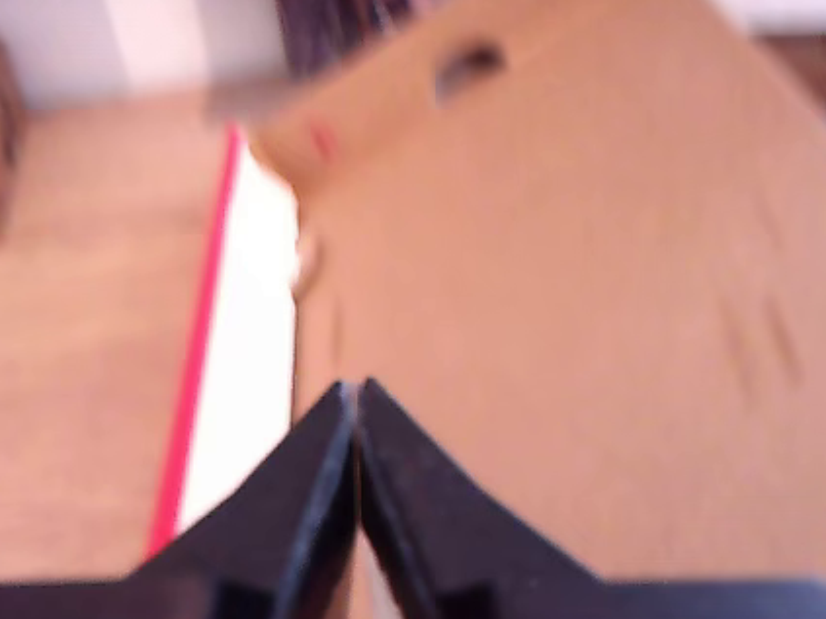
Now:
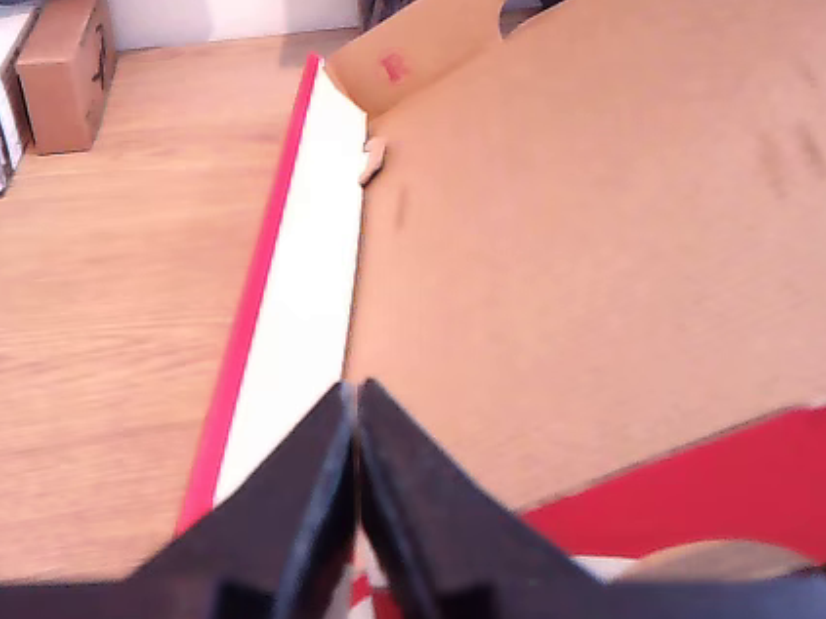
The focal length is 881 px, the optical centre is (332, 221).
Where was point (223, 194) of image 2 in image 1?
[147, 301]
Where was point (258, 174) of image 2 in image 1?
[185, 273]
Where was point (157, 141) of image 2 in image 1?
[72, 232]
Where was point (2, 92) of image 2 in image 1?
out of view
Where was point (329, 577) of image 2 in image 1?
on the gripper
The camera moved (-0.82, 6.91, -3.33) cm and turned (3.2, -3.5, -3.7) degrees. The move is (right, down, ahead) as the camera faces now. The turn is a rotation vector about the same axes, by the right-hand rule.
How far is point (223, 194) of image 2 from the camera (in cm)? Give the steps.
In image 1: (147, 301)
Lens distortion: small
Corrected for the turn = (147, 301) rotated by (-3.2, 3.5, 3.7) degrees = (195, 339)
Disparity in y = 339 − 194 = 145 px
Pixels from centre = 339 − 221 = 118 px
Depth = (focal length × move down − pixels from centre × move ahead) ÷ disparity = (881 × 6.91 − 118 × (-3.33)) ÷ 145 = (6087.71 − (-392.94)) ÷ 145 = 6480.65 ÷ 145 = 44.7 cm
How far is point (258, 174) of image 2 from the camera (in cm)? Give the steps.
In image 1: (185, 273)
Lens distortion: small
Corrected for the turn = (185, 273) rotated by (-3.2, 3.5, 3.7) degrees = (235, 314)
Disparity in y = 314 − 174 = 140 px
Pixels from centre = 314 − 221 = 93 px
Depth = (focal length × move down − pixels from centre × move ahead) ÷ disparity = (881 × 6.91 − 93 × (-3.33)) ÷ 140 = (6087.71 − (-309.69)) ÷ 140 = 6397.4 ÷ 140 = 45.7 cm
